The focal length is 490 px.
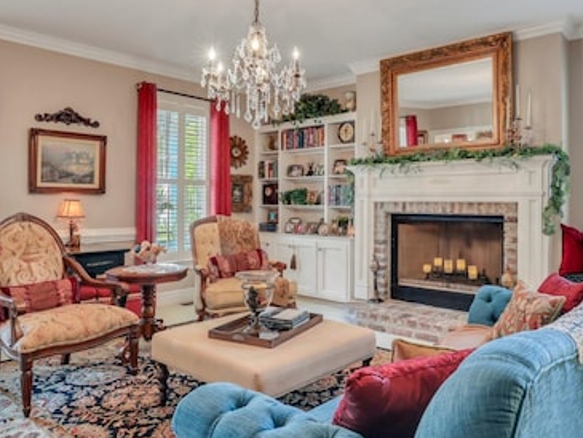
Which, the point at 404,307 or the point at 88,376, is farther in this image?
the point at 404,307

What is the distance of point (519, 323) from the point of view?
206 centimetres

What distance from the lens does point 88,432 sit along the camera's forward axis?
2750 mm

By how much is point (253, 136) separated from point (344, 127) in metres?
1.51

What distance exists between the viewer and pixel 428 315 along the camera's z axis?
496cm

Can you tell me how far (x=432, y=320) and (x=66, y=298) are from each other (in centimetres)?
322

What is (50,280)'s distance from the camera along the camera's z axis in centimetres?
367

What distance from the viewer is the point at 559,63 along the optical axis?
4260 mm

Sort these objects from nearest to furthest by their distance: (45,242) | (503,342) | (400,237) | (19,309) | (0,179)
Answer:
(503,342)
(19,309)
(45,242)
(0,179)
(400,237)

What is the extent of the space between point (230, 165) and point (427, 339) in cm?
355

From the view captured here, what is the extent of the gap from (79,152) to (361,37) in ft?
10.4

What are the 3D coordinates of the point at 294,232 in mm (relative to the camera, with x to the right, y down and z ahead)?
(55, 173, 6582)

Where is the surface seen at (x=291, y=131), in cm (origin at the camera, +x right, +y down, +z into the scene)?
(1, -120, 665)

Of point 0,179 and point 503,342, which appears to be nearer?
point 503,342

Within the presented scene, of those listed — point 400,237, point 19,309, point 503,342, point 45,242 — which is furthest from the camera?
point 400,237

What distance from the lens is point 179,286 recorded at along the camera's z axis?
615 cm

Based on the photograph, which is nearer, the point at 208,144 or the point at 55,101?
the point at 55,101

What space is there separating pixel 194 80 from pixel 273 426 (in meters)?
5.46

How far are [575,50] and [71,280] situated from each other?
485 cm

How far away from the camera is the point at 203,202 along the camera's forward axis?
20.9ft

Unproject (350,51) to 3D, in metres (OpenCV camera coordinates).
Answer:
(0.65, -1.83, 5.24)

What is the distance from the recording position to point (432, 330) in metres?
4.50

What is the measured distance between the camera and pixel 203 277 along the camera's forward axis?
14.5ft
